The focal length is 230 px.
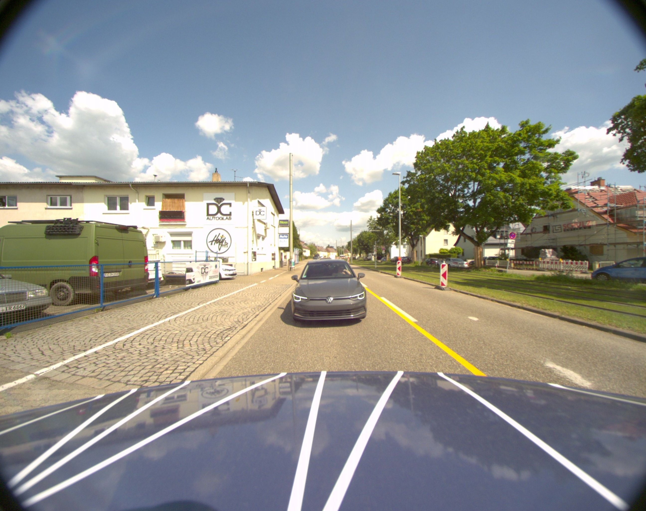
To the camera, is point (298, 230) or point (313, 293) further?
point (298, 230)

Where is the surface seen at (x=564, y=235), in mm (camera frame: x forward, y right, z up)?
(26790, 28329, 2624)

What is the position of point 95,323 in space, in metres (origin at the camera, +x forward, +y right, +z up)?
(5.60, -5.66, -1.61)

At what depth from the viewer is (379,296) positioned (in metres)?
9.10

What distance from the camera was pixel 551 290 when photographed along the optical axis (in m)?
10.9

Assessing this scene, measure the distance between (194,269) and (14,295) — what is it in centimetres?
587

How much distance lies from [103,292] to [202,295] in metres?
3.54

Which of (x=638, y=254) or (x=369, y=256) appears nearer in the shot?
(x=638, y=254)

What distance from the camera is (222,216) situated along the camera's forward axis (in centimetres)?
1779

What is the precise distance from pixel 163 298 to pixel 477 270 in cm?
2482

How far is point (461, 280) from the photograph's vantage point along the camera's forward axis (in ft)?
50.7

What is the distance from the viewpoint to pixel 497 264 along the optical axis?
3082 cm

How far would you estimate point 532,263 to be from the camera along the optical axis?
2517 cm

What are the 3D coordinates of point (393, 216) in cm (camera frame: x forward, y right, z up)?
(3849, 1183, 696)

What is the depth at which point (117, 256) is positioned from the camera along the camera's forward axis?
24.5ft

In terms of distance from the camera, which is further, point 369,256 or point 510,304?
point 369,256

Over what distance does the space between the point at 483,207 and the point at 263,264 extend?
2035 cm

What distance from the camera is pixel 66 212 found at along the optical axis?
1793cm

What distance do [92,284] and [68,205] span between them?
72.9ft

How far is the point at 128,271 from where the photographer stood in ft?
25.8

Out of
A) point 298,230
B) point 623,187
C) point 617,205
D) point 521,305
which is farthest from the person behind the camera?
point 298,230

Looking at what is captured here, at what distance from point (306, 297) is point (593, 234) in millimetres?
34598

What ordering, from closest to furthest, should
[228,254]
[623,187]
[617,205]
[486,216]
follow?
1. [228,254]
2. [486,216]
3. [617,205]
4. [623,187]
